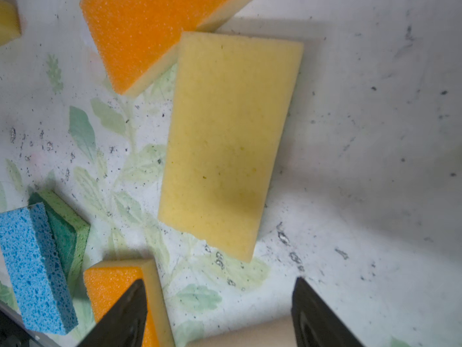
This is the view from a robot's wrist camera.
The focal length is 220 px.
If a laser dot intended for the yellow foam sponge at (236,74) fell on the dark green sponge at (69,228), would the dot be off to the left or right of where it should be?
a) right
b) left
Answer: b
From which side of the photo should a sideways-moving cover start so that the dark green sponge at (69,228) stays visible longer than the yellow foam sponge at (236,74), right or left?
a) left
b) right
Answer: b
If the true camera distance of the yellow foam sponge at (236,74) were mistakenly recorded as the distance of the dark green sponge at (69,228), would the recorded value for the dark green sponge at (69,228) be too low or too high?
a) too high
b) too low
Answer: b
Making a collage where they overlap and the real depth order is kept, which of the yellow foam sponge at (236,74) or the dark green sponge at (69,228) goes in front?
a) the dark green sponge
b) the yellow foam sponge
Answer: b
